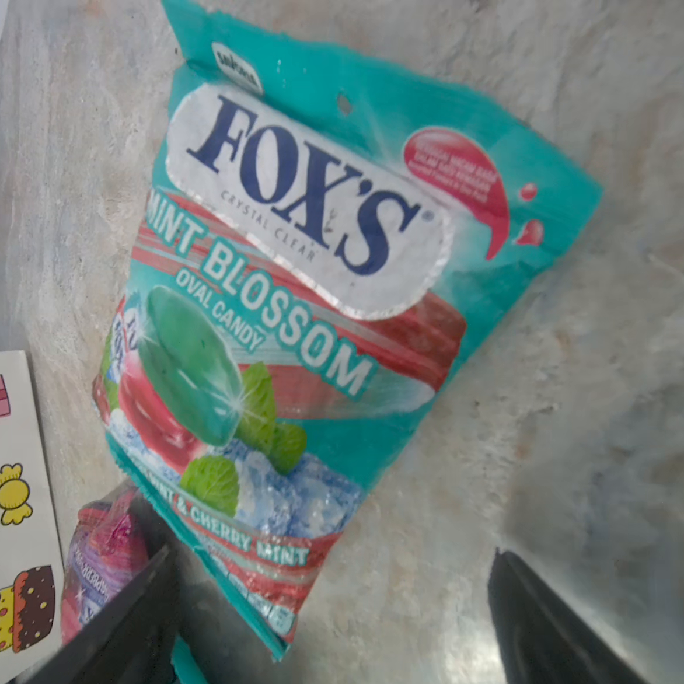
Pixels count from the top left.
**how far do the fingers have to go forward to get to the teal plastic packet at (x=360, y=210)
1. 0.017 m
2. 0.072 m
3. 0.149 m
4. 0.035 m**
4

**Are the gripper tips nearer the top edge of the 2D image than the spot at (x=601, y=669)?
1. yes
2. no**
1

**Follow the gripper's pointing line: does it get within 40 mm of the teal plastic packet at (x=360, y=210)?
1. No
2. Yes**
1

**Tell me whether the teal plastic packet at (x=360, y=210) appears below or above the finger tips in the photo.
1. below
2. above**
2

